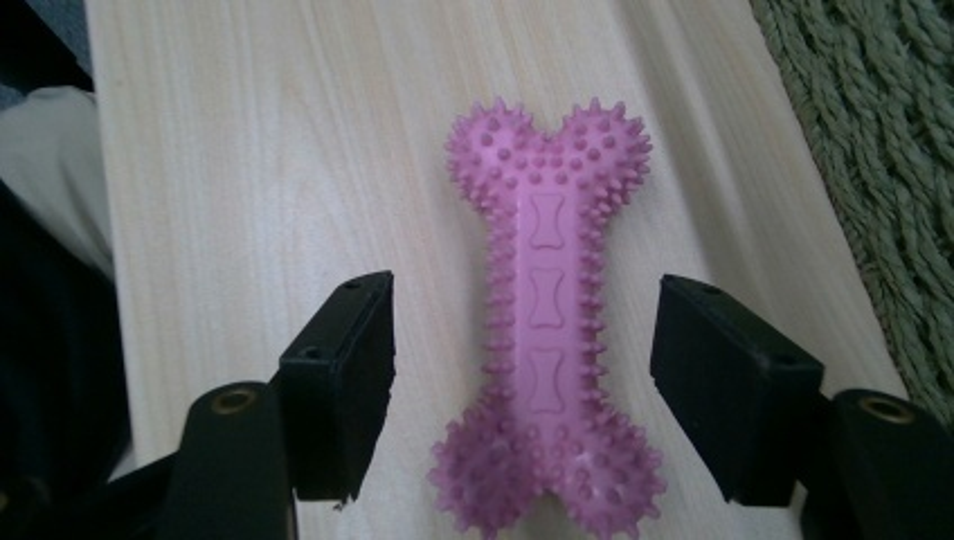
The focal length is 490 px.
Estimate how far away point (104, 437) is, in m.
0.235
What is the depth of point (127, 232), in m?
0.165
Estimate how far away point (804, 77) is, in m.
0.152
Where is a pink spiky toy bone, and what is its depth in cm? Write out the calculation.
Location: (541, 439)
Opposite edges: (547, 136), (547, 489)
Apparent size = 489 - 136 = 353 px
True size ≈ 9.2 cm
Distance = focal length · true size / apparent size = 490 · 9.2 / 353 = 12.8 cm
